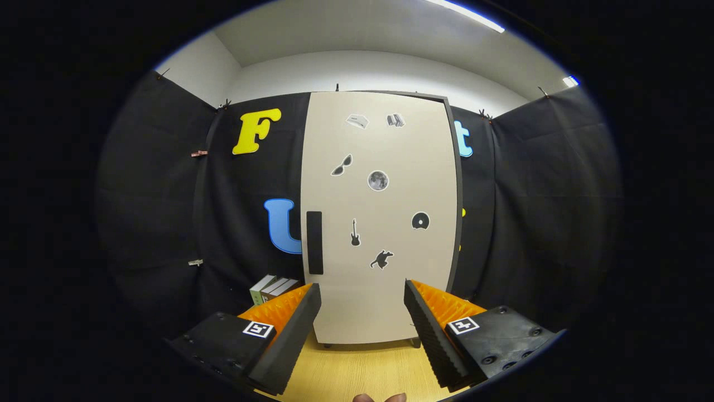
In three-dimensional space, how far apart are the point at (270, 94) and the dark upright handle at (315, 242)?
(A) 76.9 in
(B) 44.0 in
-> (B) 44.0 in
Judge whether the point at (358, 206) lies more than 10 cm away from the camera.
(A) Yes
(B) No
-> (A) Yes
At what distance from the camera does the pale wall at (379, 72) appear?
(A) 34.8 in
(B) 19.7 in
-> (A) 34.8 in
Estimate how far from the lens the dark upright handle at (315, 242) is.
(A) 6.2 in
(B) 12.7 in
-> (B) 12.7 in
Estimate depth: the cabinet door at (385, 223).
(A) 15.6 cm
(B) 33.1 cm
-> (B) 33.1 cm
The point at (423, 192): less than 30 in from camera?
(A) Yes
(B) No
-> (A) Yes
